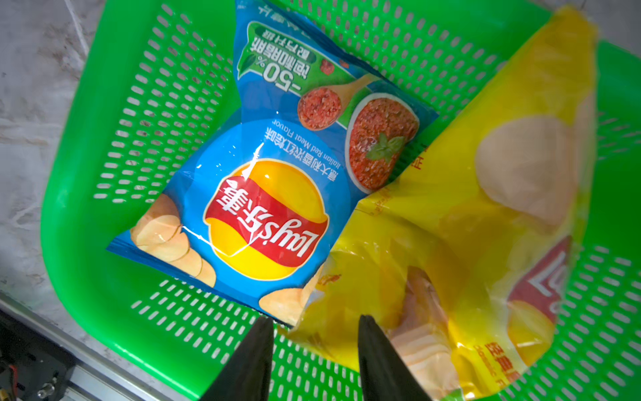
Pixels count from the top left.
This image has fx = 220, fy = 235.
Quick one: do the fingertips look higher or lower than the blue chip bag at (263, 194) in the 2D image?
The fingertips are lower in the 2D image.
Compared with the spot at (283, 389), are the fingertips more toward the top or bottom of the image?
The fingertips are closer to the top edge than the spot at (283, 389).
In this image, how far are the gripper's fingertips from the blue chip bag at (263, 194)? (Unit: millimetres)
Something like 75 millimetres.
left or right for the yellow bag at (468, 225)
That's right.
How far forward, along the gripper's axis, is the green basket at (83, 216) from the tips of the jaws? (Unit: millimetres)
Roughly 63 millimetres.
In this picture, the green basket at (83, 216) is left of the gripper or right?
Left, that's it.
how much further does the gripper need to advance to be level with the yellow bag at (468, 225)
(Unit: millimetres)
That'd be 40 millimetres.
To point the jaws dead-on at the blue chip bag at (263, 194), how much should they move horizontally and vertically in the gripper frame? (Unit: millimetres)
Shift 33 millimetres left and 29 millimetres up.
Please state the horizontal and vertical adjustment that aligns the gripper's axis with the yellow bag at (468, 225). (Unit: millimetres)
Go 81 millimetres right and 23 millimetres up.
